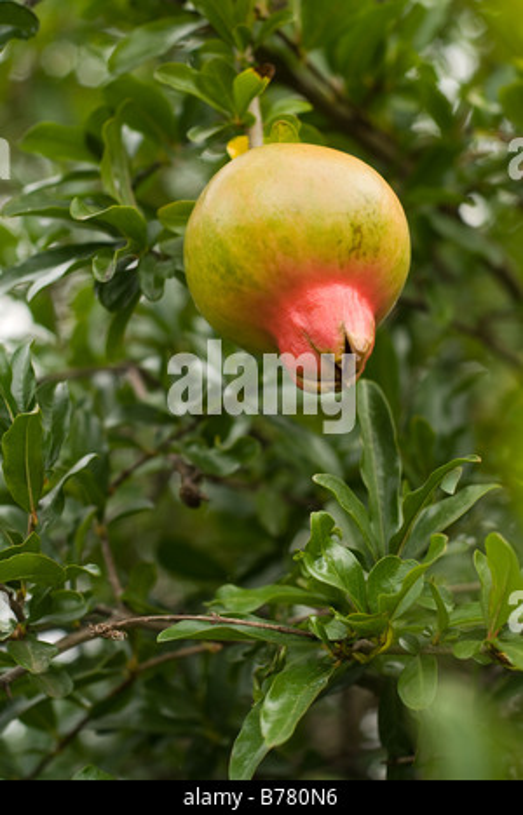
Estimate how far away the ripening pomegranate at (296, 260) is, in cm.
77.1
